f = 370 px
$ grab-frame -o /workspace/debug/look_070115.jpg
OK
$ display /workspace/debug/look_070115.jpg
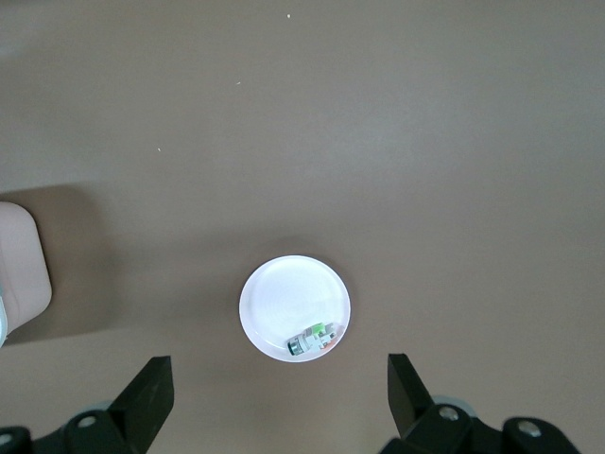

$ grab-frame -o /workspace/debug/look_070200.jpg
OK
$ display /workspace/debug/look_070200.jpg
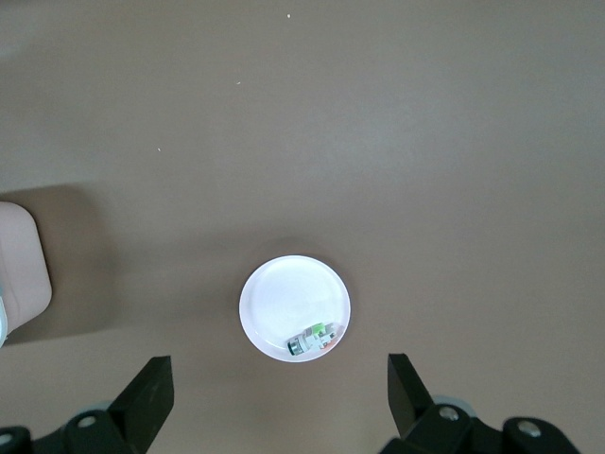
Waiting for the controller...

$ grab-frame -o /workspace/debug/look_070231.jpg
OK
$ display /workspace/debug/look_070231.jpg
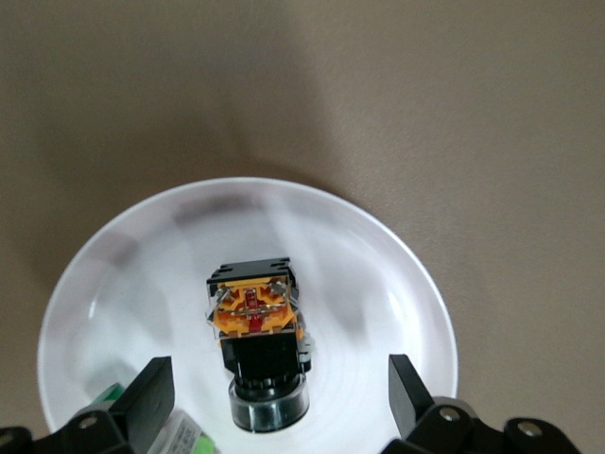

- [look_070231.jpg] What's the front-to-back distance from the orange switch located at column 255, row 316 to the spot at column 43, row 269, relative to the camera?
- 24 mm
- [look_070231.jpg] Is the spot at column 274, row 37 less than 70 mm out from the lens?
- no
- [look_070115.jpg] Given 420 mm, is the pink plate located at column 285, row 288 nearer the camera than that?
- no
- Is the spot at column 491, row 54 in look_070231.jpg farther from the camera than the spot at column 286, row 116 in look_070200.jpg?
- no
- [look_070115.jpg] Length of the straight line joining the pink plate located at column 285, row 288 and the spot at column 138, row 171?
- 309 mm
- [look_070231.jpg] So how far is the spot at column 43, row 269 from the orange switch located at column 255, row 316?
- 103 mm
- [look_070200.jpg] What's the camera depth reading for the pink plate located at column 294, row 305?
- 618 mm
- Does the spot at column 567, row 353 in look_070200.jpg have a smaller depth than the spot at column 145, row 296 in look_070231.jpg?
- no
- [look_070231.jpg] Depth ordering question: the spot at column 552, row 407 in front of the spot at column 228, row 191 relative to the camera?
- no
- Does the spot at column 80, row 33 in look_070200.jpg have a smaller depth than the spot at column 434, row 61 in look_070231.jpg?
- no
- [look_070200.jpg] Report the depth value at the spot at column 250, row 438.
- 654 mm
